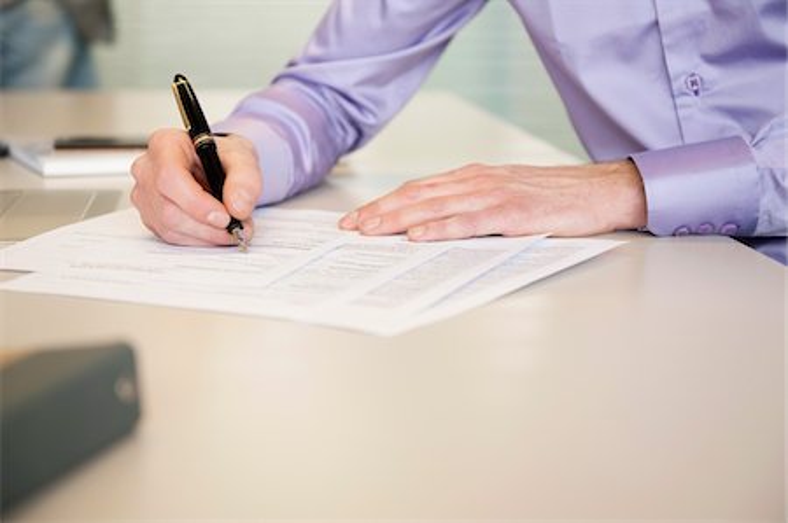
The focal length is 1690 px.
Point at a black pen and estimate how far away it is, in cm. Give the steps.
Position in the image: (205, 149)
Opposite edges: (177, 76), (244, 251)
Size in the image = √((244 − 177)² + (251 − 76)²) = 187 px
True size ≈ 12.5 cm
Depth = focal length × true size / size in the image = 1690 × 12.5 / 187 = 113.0 cm
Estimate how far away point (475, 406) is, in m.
0.83
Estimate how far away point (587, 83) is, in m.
1.33
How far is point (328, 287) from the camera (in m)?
0.97
